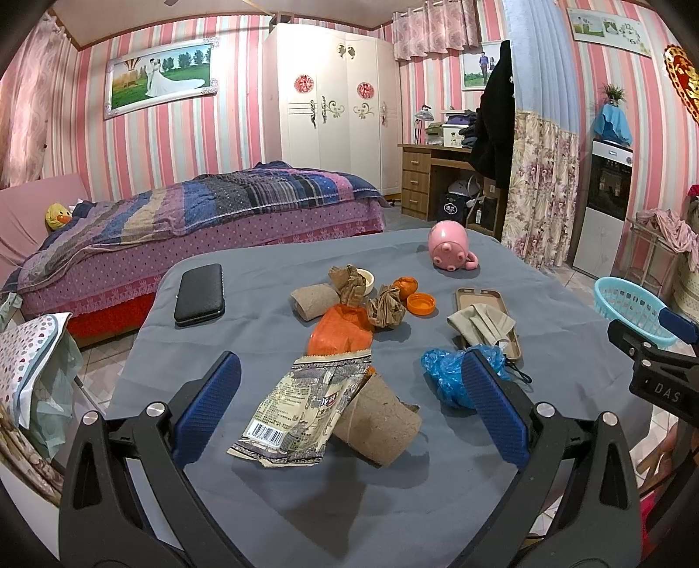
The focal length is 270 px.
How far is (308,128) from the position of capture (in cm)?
241.7

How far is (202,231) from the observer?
102.3 centimetres

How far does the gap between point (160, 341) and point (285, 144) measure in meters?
2.52

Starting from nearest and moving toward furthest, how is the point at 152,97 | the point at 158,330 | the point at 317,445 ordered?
1. the point at 317,445
2. the point at 158,330
3. the point at 152,97

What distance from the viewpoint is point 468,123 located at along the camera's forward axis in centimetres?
200.0

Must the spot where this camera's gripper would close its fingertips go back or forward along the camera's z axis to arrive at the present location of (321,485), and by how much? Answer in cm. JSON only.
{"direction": "forward", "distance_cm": 2.9}

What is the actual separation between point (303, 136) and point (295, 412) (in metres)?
2.74

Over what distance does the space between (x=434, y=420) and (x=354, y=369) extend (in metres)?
0.09

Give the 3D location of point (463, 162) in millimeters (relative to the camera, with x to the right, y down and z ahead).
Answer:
(947, -955, 1957)

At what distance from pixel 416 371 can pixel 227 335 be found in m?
0.23

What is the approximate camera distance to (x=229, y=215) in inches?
42.22

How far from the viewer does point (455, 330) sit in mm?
318

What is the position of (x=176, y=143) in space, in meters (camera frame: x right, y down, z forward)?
(-1.878, -1.463, 2.220)

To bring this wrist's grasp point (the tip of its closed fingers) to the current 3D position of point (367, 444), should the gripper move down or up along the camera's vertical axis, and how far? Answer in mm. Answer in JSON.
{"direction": "down", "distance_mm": 88}

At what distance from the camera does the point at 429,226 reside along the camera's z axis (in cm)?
236.6

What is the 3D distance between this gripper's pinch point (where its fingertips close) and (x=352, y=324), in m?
0.20

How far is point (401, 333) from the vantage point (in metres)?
0.32

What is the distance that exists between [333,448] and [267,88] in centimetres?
328.6

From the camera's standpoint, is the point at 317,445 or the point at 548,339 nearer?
the point at 317,445

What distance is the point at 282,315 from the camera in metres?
0.36

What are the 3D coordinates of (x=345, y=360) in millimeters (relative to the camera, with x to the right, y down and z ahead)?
(-4, 73, 231)

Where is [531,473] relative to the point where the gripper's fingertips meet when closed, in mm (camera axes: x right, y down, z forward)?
(43, 11, -91)

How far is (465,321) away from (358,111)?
9.862 ft

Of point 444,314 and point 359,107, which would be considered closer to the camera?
point 444,314

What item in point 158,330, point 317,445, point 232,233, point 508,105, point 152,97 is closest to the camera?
point 317,445

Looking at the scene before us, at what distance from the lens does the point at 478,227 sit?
206.9cm

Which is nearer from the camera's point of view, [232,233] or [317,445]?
[317,445]
